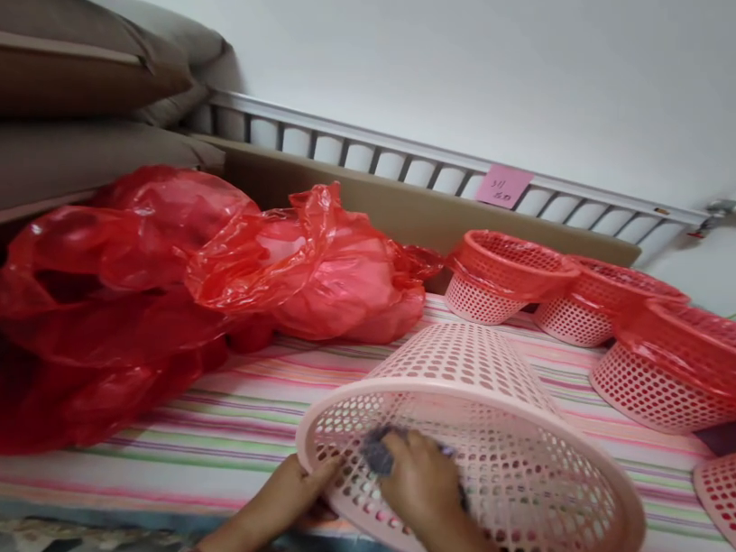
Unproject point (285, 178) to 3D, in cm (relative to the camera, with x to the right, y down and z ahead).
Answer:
(-30.6, -48.0, 110.9)

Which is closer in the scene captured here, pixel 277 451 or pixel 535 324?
pixel 277 451

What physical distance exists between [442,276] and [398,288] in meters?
0.326

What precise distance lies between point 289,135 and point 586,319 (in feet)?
3.644

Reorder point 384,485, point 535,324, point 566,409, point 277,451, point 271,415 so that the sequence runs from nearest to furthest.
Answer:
point 384,485 < point 277,451 < point 271,415 < point 566,409 < point 535,324

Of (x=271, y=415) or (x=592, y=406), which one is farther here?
(x=592, y=406)

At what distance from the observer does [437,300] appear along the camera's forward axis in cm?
86.9

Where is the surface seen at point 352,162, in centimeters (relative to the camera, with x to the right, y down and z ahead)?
(-4.8, -48.2, 93.6)

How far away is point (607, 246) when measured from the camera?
0.848m

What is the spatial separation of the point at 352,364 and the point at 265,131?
92.9 centimetres

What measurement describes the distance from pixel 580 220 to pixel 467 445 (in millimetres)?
1028

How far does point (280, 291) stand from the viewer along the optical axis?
0.895 feet

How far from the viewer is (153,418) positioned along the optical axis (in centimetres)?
37.3

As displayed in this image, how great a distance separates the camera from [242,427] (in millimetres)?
379

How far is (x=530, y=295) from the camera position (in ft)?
2.091

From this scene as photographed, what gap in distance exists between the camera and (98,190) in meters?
0.434

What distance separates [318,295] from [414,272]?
47.2cm

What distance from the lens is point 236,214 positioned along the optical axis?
382 mm

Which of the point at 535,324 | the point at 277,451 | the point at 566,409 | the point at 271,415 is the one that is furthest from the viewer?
the point at 535,324

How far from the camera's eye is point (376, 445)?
34.5 cm

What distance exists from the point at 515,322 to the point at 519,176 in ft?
2.002

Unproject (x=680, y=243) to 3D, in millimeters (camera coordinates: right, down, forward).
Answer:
(1216, -169, 1019)

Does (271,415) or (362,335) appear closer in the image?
(271,415)
